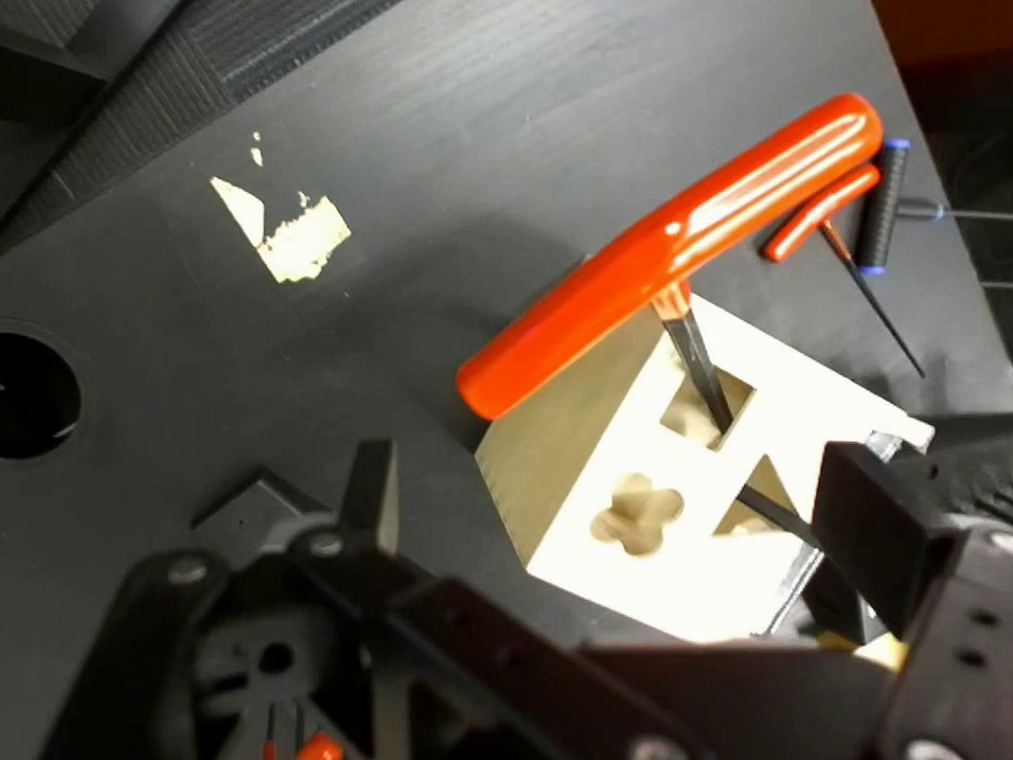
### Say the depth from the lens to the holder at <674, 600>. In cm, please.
36.4 centimetres

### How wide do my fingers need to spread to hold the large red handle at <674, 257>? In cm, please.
1.9 centimetres

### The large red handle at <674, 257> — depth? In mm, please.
202 millimetres

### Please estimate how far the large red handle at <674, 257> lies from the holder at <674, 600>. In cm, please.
21.6 centimetres

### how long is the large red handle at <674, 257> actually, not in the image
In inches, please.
5.1 inches

